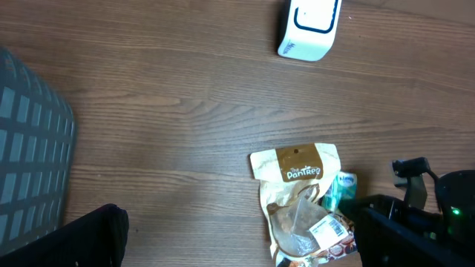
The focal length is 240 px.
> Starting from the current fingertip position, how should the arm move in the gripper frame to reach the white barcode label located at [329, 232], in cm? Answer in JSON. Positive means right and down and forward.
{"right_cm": 13.9, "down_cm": 22.4, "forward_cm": 19.3}
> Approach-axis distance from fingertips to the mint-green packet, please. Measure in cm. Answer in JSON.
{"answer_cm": 26.2}
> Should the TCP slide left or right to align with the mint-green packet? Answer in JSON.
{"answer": "right"}
